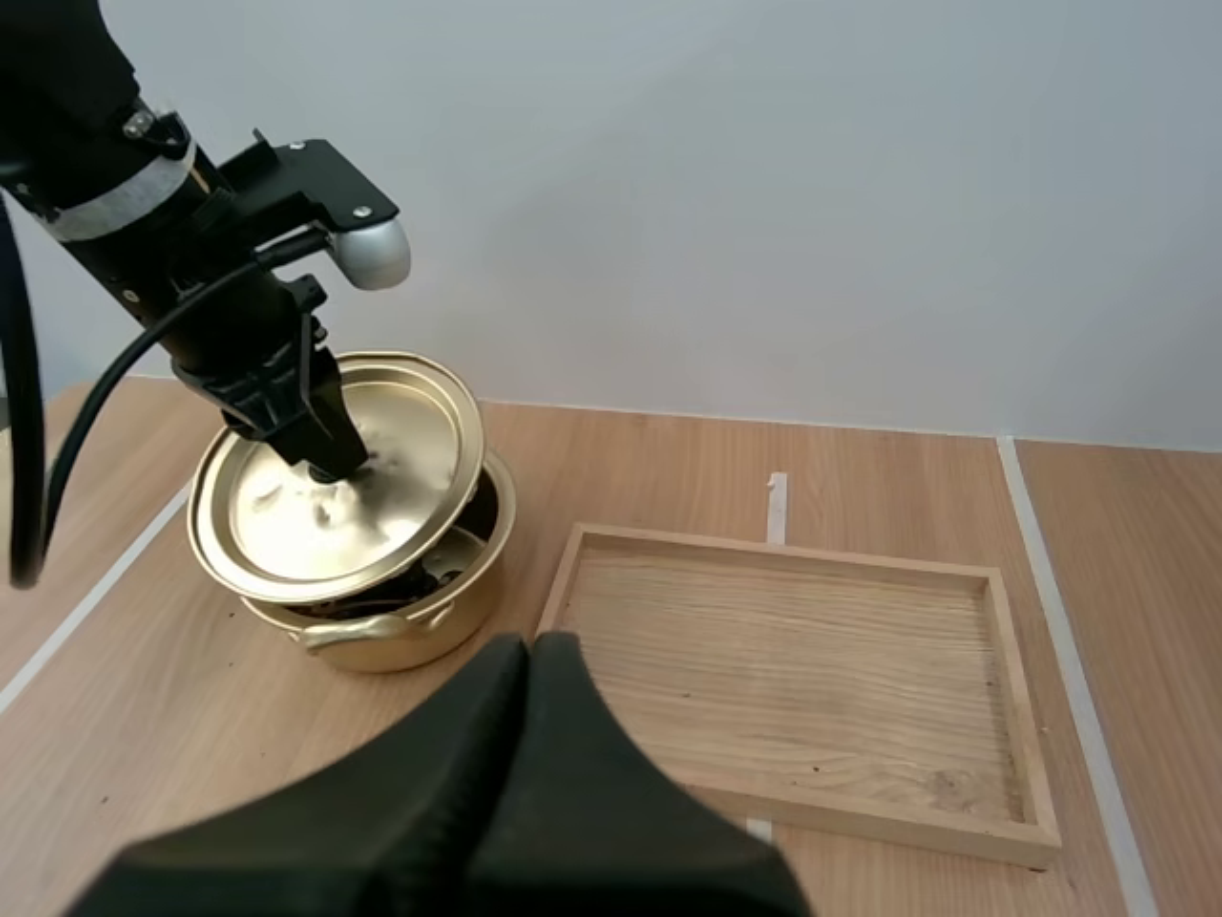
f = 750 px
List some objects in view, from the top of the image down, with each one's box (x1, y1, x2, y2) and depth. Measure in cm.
gold cooking pot: [242, 449, 516, 672], 39.2 cm
wooden tray: [540, 525, 1060, 869], 39.7 cm

